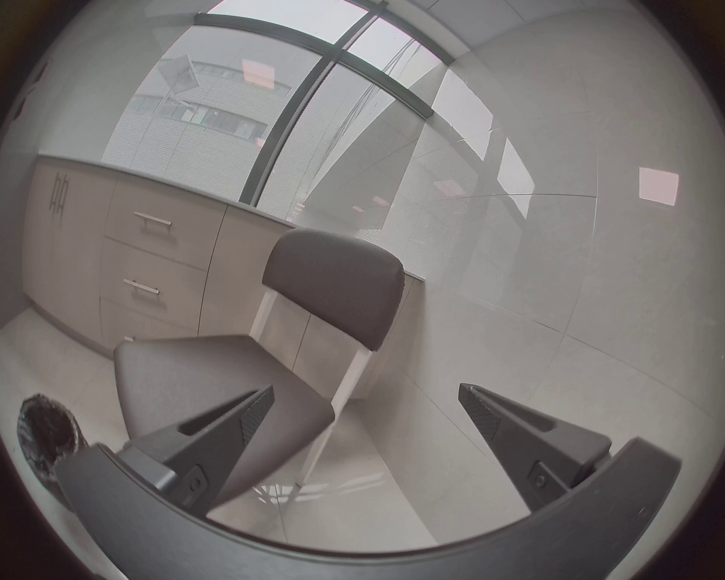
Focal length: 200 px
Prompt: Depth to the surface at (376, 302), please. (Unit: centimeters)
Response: 38.1

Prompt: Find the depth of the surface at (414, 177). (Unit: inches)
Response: 44.1

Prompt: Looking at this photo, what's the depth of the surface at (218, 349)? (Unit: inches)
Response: 15.5

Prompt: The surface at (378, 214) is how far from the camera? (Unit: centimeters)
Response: 122.5

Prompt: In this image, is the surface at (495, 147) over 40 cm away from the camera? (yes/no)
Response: Yes.

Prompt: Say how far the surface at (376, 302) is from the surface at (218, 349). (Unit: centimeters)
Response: 39.3

